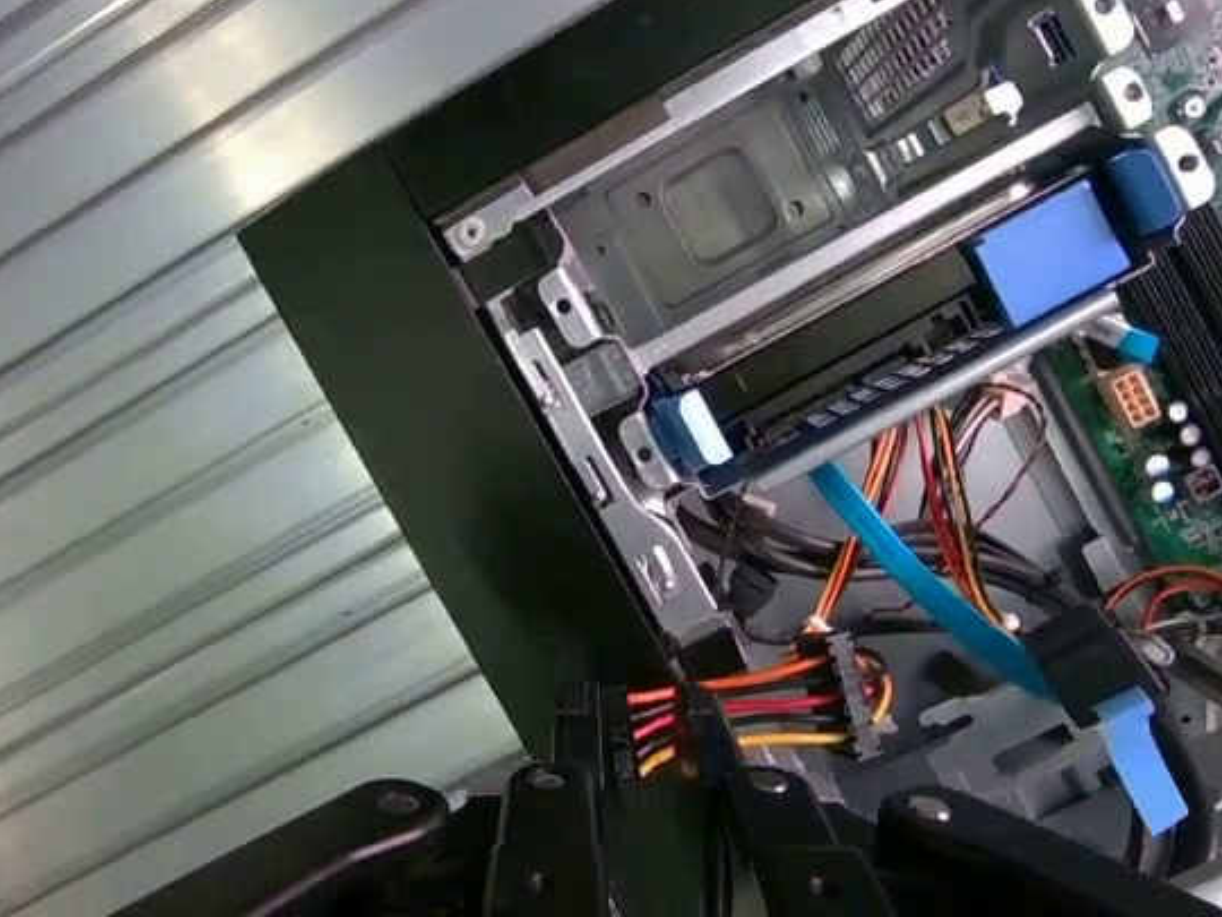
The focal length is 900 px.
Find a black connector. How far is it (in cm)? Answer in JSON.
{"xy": [1089, 662], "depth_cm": 14.2}
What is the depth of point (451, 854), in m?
0.10
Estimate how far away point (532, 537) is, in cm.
18.1
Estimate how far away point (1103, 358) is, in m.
0.31
